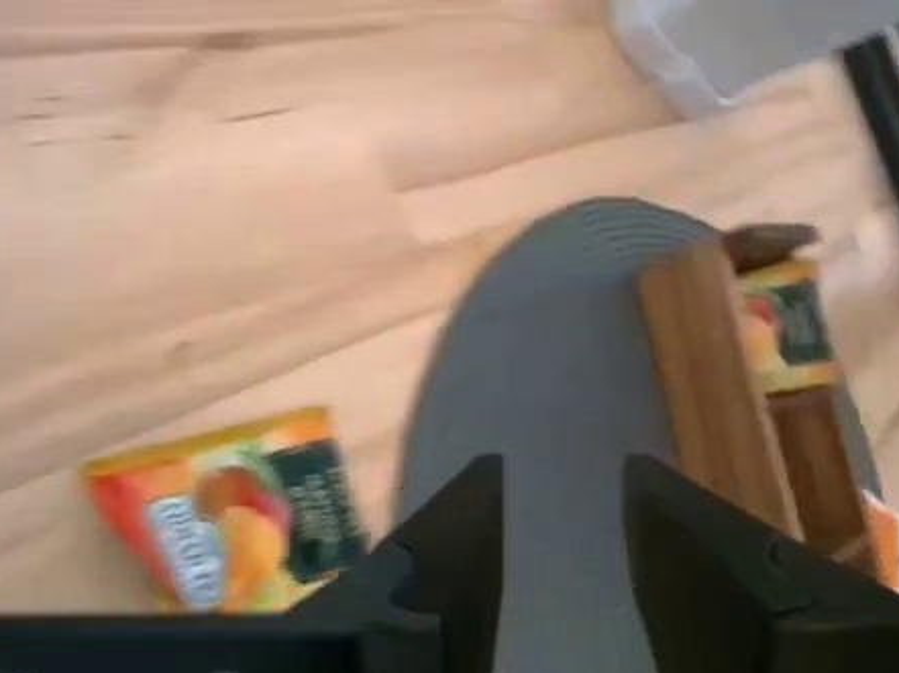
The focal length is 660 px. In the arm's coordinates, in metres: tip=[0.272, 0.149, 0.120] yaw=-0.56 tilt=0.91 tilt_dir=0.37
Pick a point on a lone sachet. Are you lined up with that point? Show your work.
Lone sachet: pixel (227, 535)
Spot straight below the gripper: (298, 541)
Offset right in the picture: about -0.022 m
Offset up in the picture: about 0.000 m
Picture right, in the arm's axes = (cos(yaw), sin(yaw)) = (cos(-0.56), sin(-0.56)) = (0.847, -0.531)
Picture up, in the arm's axes = (-sin(yaw), cos(yaw)) = (0.531, 0.847)
Move = offset right * picture right + offset up * picture up = -0.022 * (0.847, -0.531) + 0.000 * (0.531, 0.847) = (-0.019, 0.012) m
Target = tip + move = (0.272, 0.149) + (-0.019, 0.012) = (0.253, 0.161) m
Distance to move = sqrt((-0.019)^2 + 0.012^2) = 0.022 m
Lined up (within 0.02 m)? 0.022 >= 0.02, so no
